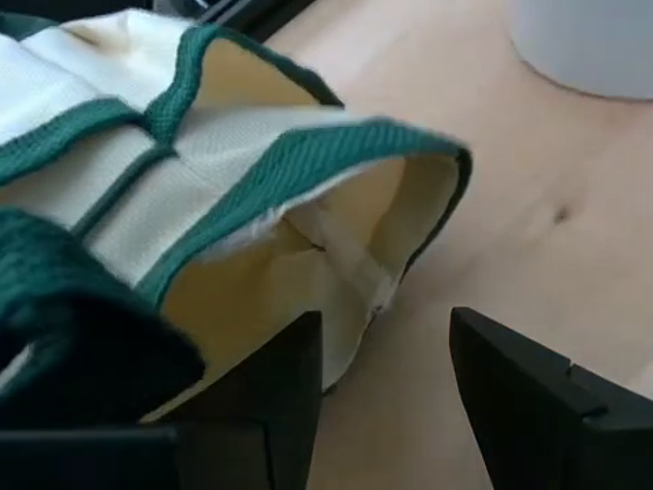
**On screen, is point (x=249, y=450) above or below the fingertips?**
Below

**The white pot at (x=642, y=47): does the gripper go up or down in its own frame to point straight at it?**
Up

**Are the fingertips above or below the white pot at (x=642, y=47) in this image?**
Below

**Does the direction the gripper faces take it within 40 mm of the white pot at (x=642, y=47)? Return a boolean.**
False

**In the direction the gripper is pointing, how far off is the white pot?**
30 mm

